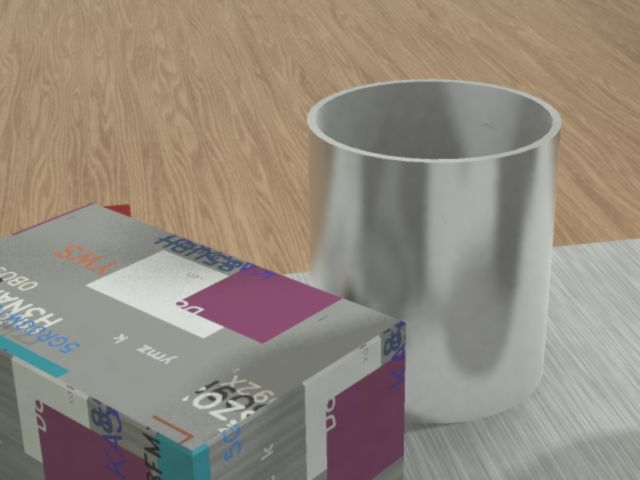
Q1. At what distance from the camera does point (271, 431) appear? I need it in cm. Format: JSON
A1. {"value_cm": 26}

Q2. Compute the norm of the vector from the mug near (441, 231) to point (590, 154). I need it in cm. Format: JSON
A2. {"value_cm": 252}

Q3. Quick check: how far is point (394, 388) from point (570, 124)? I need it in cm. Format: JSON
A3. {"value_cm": 282}

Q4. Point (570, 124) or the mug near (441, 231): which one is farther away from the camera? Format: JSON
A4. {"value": "point (570, 124)"}

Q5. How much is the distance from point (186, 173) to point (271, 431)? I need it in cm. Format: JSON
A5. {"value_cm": 253}

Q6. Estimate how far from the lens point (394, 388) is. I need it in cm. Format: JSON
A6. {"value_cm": 30}

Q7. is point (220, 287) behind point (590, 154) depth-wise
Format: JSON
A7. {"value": false}

